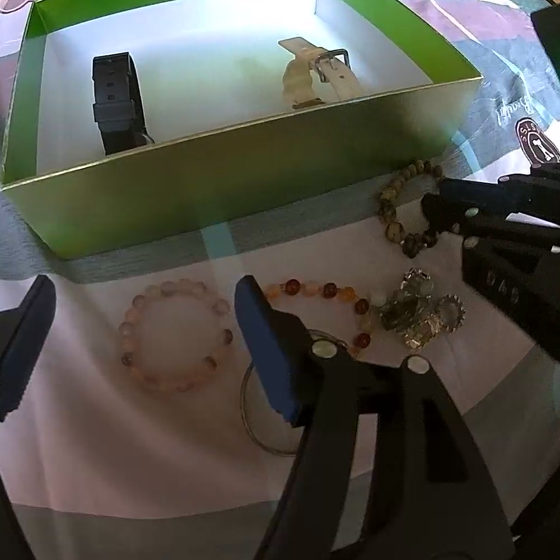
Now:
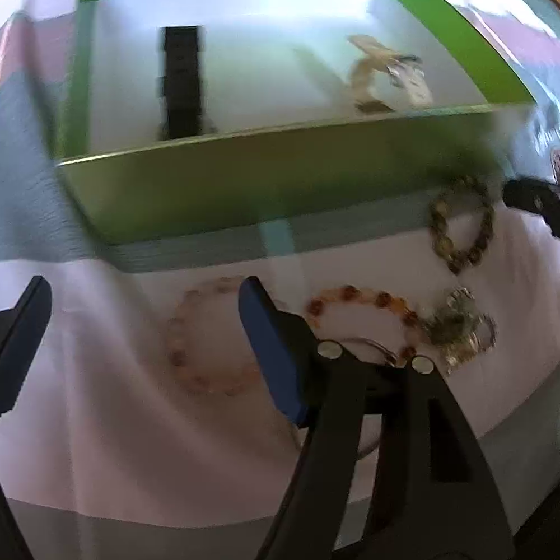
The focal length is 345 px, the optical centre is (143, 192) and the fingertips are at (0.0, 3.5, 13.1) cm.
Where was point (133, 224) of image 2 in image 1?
[81, 240]
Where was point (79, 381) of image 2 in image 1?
[44, 386]
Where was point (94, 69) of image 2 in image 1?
[41, 101]
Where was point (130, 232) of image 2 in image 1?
[79, 247]
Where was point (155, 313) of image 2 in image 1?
[108, 319]
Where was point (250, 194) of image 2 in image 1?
[189, 201]
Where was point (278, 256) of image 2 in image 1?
[219, 258]
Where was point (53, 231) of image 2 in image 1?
[15, 251]
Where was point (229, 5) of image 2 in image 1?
[174, 24]
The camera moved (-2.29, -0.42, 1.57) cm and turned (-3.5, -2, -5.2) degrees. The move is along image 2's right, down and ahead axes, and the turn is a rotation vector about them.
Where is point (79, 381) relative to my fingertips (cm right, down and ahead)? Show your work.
Same point in image 1: (44, 386)
Lens distortion: too large to triangulate
Depth ≈ 13.8 cm
Right of the camera ≈ -2.9 cm
Down from the camera ≈ 8.6 cm
Offset = (right, down, depth) − fingertips = (-2.9, 8.6, 13.8) − (0.0, 3.5, 13.1) = (-2.9, 5.1, 0.7) cm
If I closed now, would that point be between the fingertips? no
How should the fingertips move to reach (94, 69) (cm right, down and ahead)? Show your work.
Same point in image 1: (41, 101)
Lens distortion: too large to triangulate
Depth ≈ 20.0 cm
Right of the camera ≈ -3.0 cm
Down from the camera ≈ -7.6 cm
Offset = (right, down, depth) − fingertips = (-3.0, -7.6, 20.0) − (0.0, 3.5, 13.1) = (-3.0, -11.1, 6.9) cm
If I closed now, would that point be between the fingertips? no
